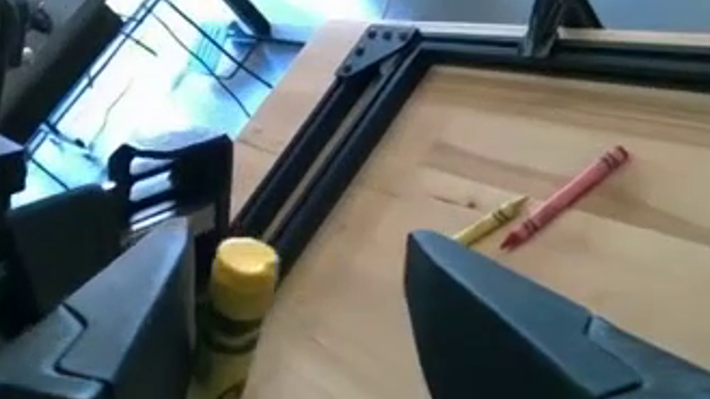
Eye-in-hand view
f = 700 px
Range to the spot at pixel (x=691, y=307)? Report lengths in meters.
0.377 meters
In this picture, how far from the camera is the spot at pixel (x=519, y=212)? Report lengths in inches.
18.3 inches
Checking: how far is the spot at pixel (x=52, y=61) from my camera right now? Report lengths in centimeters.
78.5 centimeters
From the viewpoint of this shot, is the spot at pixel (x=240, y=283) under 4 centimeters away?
nope
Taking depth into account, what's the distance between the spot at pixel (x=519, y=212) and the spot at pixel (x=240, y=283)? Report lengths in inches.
15.3 inches
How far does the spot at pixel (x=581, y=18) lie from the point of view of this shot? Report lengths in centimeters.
52.8 centimeters
